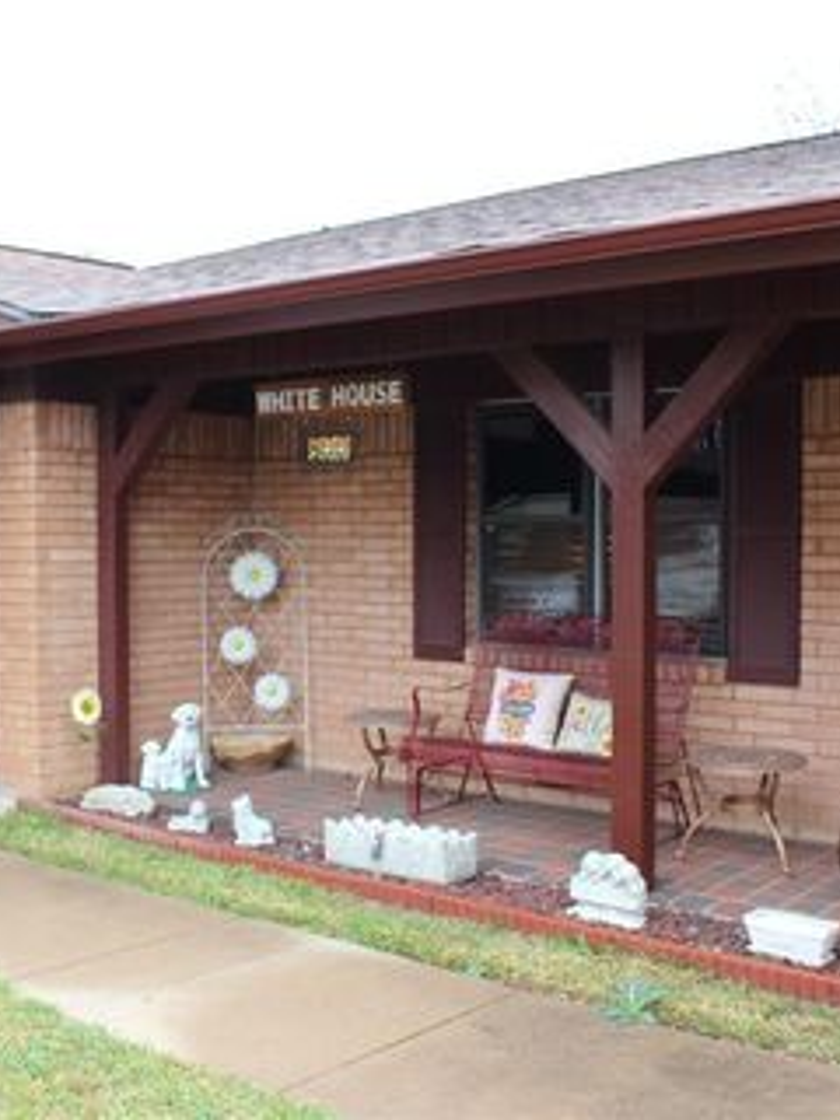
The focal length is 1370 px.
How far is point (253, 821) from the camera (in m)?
6.418
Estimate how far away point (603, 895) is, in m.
5.074
